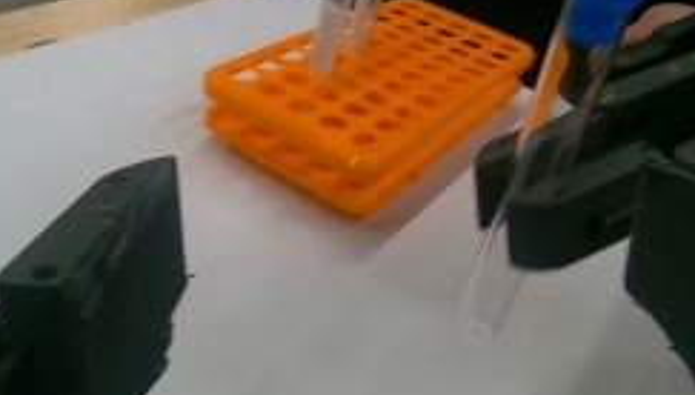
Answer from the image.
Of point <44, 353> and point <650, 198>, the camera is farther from point <650, 198>.
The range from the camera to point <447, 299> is 0.315 m.
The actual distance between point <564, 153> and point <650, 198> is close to 0.054 m.
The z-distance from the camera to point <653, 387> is 0.293 m.
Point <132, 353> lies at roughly 0.079 m from the camera.
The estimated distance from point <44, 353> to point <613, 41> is 0.119 m.
